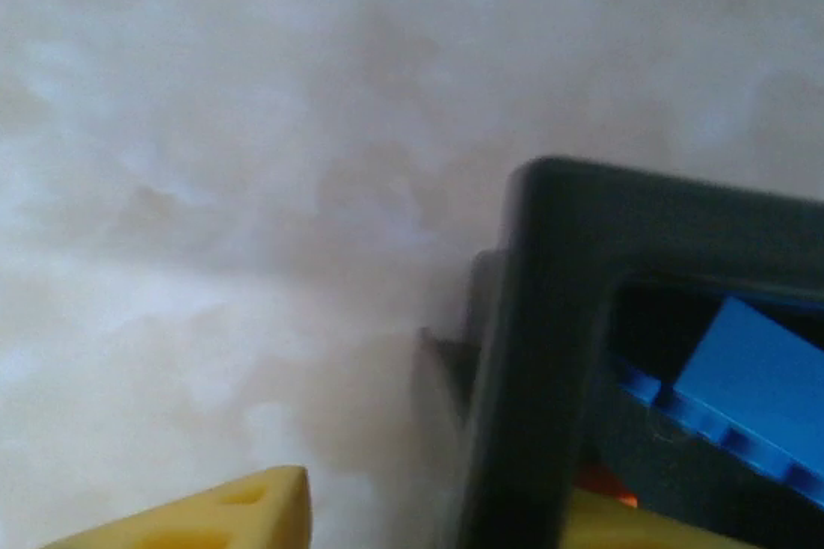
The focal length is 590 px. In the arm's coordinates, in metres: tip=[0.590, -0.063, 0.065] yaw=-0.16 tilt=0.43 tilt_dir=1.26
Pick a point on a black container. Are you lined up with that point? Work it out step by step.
Black container: pixel (561, 310)
Going straight down, the gripper lands at: (404, 498)
Gap right in the picture ≈ 0.013 m
Gap up in the picture ≈ 0.033 m
Picture right, in the arm's axes = (cos(yaw), sin(yaw)) = (cos(-0.16), sin(-0.16)) = (0.987, -0.159)
Picture up, in the arm's axes = (-sin(yaw), cos(yaw)) = (0.159, 0.987)
Move = gap right × picture right + gap up × picture up = 0.013 × (0.987, -0.159) + 0.033 × (0.159, 0.987) = (0.018, 0.031) m
Goal = tip + move = (0.590, -0.063) + (0.018, 0.031) = (0.608, -0.032) m
Length of the move = √(0.018² + 0.031²) = 0.036 m
Lined up (within 0.02 m)? 0.036 ≥ 0.02, so no
